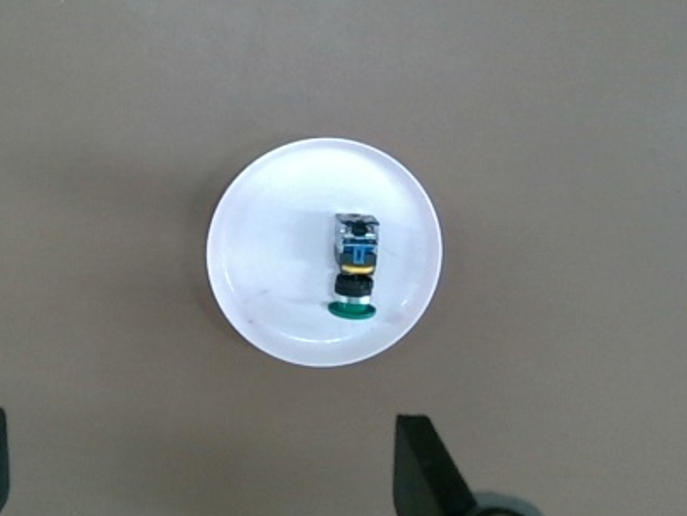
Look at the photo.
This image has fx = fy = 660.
Operator: To back off from the green-capped switch seen at x=354, y=263, should the gripper slide right or left?
Robot: left
Operator: Checking alignment: is the white plate seen at x=264, y=221 over 13 millimetres off the gripper's pointing line?
Robot: yes
